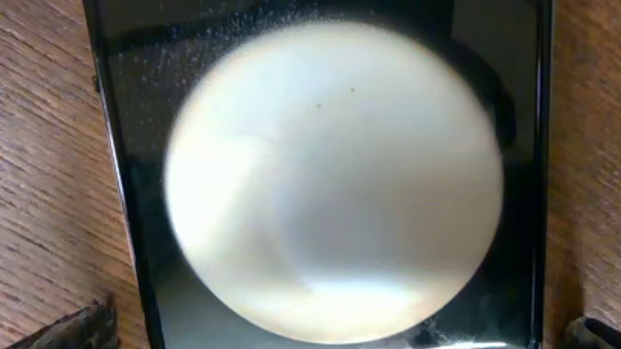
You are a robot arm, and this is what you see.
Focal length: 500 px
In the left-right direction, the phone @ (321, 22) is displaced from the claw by 0.003 metres to the left.
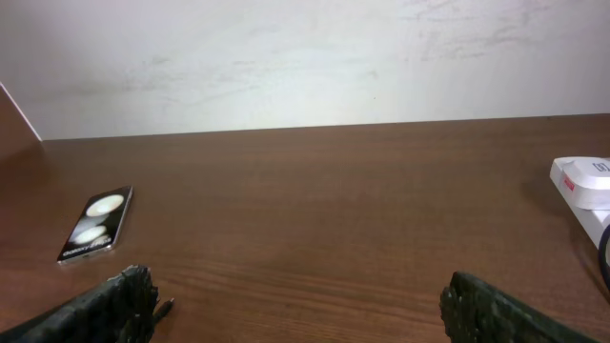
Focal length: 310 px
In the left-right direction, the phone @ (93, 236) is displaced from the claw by 0.290 metres to the left.
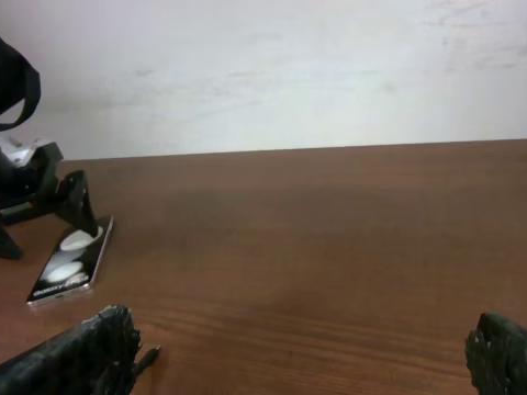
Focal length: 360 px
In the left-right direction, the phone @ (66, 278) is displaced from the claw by 0.287 metres to the left.
